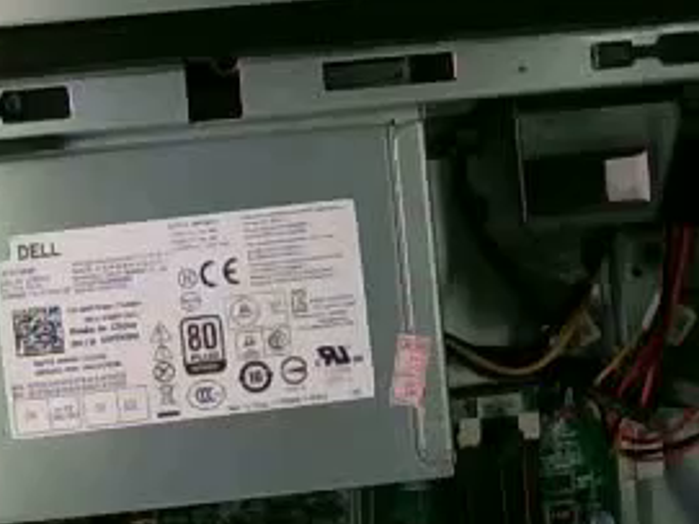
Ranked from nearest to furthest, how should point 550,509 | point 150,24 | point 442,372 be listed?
point 150,24
point 442,372
point 550,509

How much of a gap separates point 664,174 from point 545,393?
0.500 feet

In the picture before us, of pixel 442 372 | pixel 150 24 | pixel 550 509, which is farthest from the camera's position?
pixel 550 509

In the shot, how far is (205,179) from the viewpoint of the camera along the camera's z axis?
0.699 ft

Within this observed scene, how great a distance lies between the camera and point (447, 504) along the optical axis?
368 mm

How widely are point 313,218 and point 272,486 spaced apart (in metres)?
0.058

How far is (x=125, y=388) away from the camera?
21.2cm

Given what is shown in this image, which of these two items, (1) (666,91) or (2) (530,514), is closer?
(1) (666,91)

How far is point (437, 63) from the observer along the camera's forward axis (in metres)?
0.212

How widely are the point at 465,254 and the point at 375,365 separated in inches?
6.44

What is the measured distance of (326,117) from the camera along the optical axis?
214mm

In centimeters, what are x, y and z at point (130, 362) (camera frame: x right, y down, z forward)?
(-4.6, 2.1, 21.2)

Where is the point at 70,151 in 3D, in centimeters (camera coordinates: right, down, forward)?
(-5.8, -2.3, 20.8)

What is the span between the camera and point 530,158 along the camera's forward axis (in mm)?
228

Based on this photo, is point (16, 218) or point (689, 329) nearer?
point (16, 218)

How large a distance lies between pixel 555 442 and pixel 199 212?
0.206 m

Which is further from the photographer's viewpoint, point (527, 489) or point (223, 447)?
point (527, 489)

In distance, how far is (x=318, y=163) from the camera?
21.7 centimetres

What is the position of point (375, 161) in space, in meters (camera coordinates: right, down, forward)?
(0.005, -0.021, 0.219)

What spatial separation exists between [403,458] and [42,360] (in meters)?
0.080

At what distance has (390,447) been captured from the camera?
0.222 metres

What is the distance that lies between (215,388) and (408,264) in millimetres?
49

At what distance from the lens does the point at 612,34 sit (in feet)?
0.713
